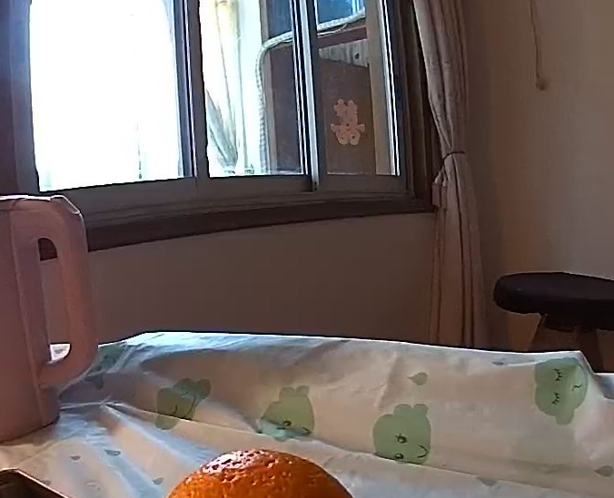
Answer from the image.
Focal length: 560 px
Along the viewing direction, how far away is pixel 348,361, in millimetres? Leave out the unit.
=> 443
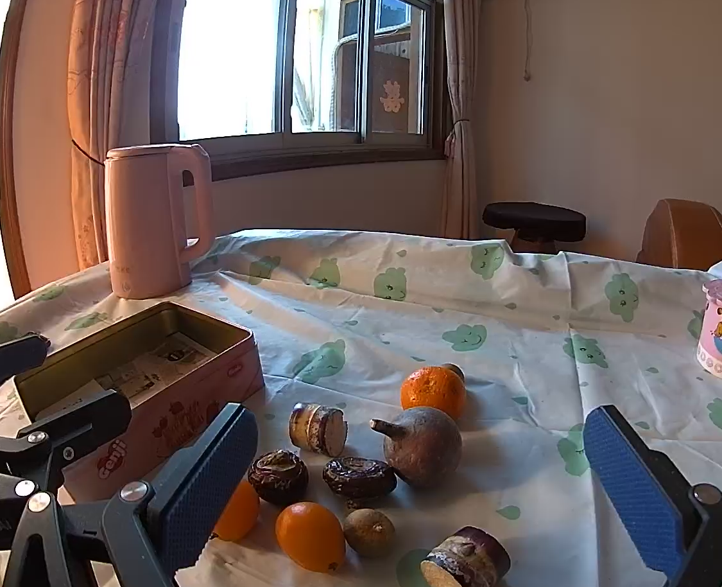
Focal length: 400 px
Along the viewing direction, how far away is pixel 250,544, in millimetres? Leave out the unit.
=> 180
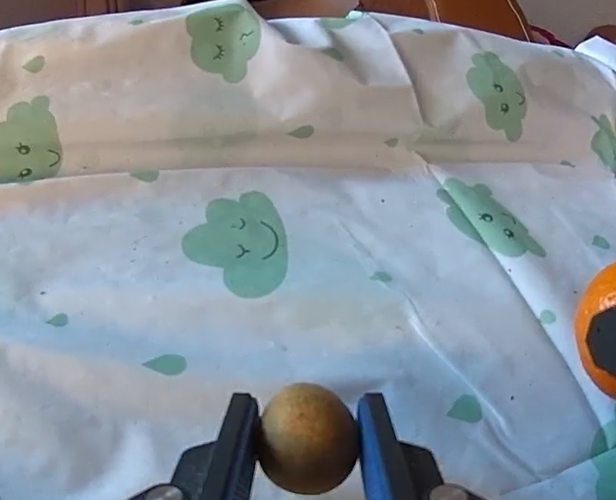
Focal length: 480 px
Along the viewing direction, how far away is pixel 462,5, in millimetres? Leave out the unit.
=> 1039
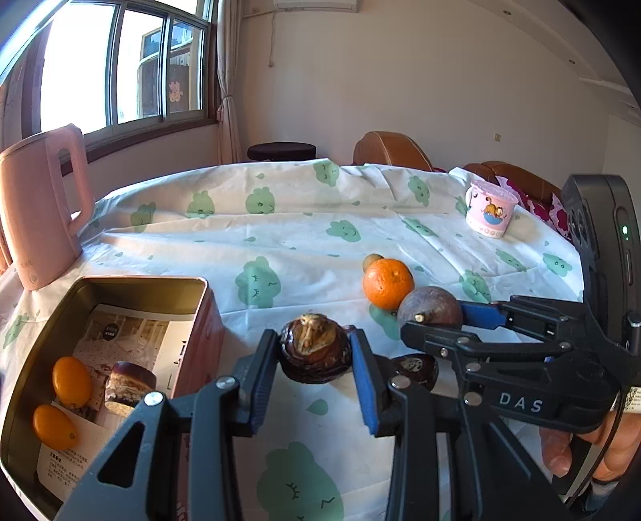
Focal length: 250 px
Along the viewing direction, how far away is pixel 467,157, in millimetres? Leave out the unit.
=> 2071
